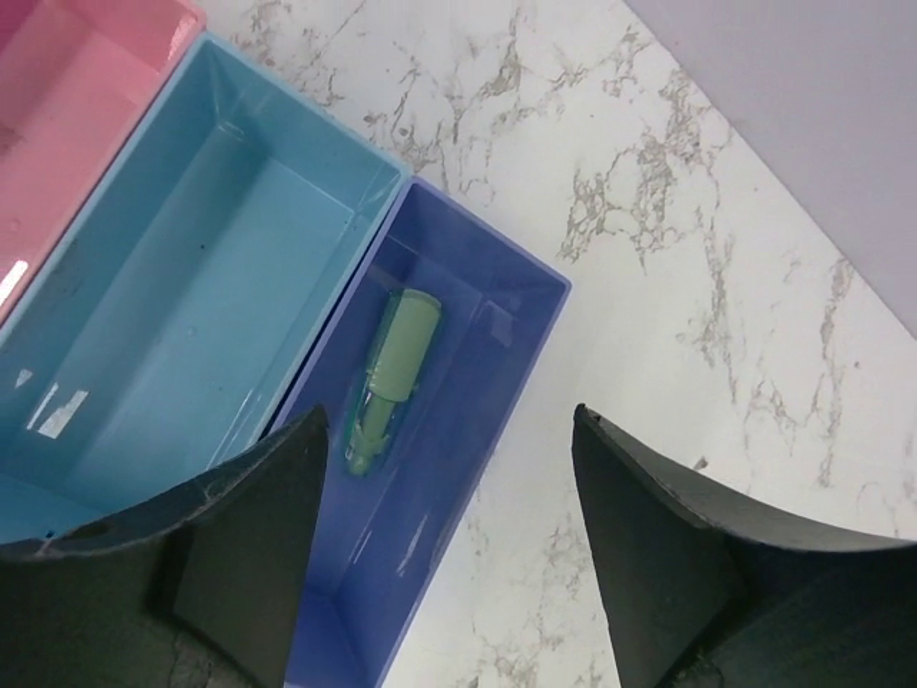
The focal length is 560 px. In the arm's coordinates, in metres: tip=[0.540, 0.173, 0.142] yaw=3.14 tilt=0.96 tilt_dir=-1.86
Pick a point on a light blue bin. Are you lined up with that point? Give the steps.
Light blue bin: at (161, 336)
Going straight down, the gripper lands at: (363, 402)
Error right in the image: about -0.081 m
Error up in the image: about 0.028 m
Image right, in the arm's axes = (cos(yaw), sin(yaw)) = (cos(3.14), sin(3.14)) = (-1.000, 0.002)
Image up, in the arm's axes = (-sin(yaw), cos(yaw)) = (-0.002, -1.000)
Move = error right * image right + error up * image up = -0.081 * (-1.000, 0.002) + 0.028 * (-0.002, -1.000) = (0.081, -0.028) m
Goal = tip + move = (0.540, 0.173) + (0.081, -0.028) = (0.621, 0.145) m
Length of the move = sqrt(0.081^2 + (-0.028)^2) = 0.086 m
Lined up (within 0.02 m)? 0.086 >= 0.02, so no
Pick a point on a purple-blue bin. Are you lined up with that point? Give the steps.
Purple-blue bin: at (387, 522)
Going straight down, the gripper lands at: (363, 402)
Error right in the image: about 0.009 m
Error up in the image: about -0.053 m
Image right, in the arm's axes = (cos(yaw), sin(yaw)) = (cos(3.14), sin(3.14)) = (-1.000, 0.002)
Image up, in the arm's axes = (-sin(yaw), cos(yaw)) = (-0.002, -1.000)
Move = error right * image right + error up * image up = 0.009 * (-1.000, 0.002) + (-0.053) * (-0.002, -1.000) = (-0.009, 0.053) m
Goal = tip + move = (0.540, 0.173) + (-0.009, 0.053) = (0.531, 0.226) m
Length of the move = sqrt((-0.009)^2 + 0.053^2) = 0.054 m
Lined up (within 0.02 m)? 0.054 >= 0.02, so no
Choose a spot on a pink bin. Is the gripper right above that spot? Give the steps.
Pink bin: at (83, 63)
Going straight down, the gripper lands at: (363, 402)
Error right in the image: about -0.108 m
Error up in the image: about 0.132 m
Image right, in the arm's axes = (cos(yaw), sin(yaw)) = (cos(3.14), sin(3.14)) = (-1.000, 0.002)
Image up, in the arm's axes = (-sin(yaw), cos(yaw)) = (-0.002, -1.000)
Move = error right * image right + error up * image up = -0.108 * (-1.000, 0.002) + 0.132 * (-0.002, -1.000) = (0.108, -0.132) m
Goal = tip + move = (0.540, 0.173) + (0.108, -0.132) = (0.648, 0.041) m
Length of the move = sqrt(0.108^2 + (-0.132)^2) = 0.171 m
Lined up (within 0.02 m)? 0.171 >= 0.02, so no
